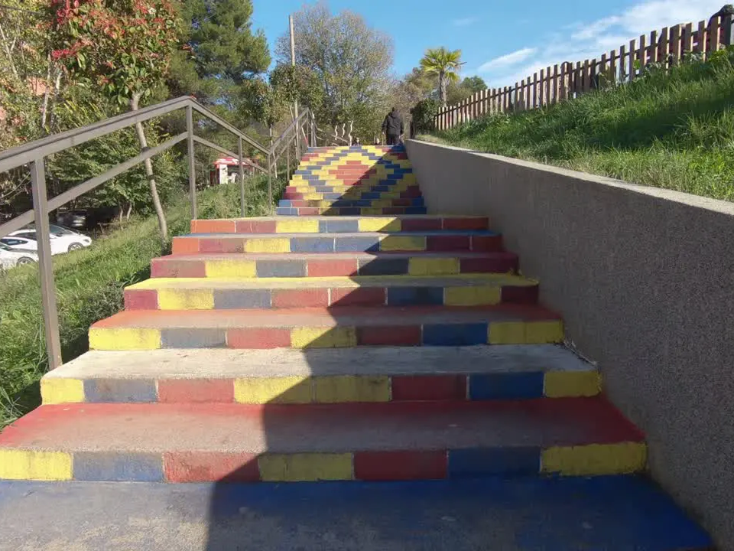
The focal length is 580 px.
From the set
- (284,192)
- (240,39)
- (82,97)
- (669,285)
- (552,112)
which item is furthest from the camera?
(240,39)

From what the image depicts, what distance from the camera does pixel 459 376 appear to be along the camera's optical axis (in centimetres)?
275

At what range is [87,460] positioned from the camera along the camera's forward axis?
7.62 feet

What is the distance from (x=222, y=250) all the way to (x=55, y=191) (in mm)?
20895

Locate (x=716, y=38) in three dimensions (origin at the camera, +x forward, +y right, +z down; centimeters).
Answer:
(711, 433, -293)

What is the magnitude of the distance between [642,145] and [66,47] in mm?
6110

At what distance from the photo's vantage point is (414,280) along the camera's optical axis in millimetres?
3946

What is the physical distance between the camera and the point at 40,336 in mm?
3504

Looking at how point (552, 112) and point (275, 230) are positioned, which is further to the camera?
point (552, 112)

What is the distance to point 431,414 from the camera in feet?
8.57

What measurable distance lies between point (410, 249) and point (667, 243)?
8.51ft

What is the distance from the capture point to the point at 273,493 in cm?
222

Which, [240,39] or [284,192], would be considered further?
[240,39]

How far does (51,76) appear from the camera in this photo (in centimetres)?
1576

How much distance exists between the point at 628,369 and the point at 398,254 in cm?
215

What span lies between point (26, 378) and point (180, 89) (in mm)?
27633

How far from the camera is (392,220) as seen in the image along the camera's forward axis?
511 cm

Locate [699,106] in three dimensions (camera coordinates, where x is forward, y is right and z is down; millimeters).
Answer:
(4298, 2484, -1259)

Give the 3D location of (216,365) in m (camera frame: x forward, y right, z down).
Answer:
(2.95, -0.77, 0.46)

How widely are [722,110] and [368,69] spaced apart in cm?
2571

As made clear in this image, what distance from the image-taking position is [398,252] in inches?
176

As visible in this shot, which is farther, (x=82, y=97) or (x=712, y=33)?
(x=82, y=97)

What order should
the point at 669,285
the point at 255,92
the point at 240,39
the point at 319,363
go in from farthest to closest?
1. the point at 240,39
2. the point at 255,92
3. the point at 319,363
4. the point at 669,285
